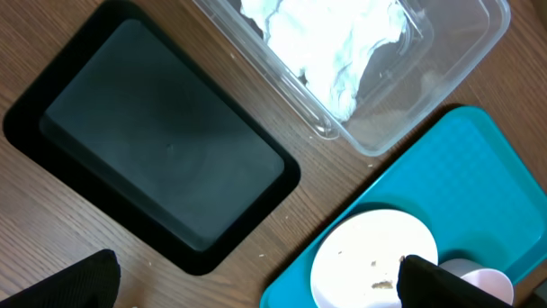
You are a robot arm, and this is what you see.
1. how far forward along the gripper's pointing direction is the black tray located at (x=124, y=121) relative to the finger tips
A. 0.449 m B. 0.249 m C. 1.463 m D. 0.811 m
B
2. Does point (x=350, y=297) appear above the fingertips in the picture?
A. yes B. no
B
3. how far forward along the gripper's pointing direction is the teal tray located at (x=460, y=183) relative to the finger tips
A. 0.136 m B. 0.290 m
B
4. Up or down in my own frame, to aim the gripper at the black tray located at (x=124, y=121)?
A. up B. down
B
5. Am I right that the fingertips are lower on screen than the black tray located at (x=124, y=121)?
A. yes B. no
A
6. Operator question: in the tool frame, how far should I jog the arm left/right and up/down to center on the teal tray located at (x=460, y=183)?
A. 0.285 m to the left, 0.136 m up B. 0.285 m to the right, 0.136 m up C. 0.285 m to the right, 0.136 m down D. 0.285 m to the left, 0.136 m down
C
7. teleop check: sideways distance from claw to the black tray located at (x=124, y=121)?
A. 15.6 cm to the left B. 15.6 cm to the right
A
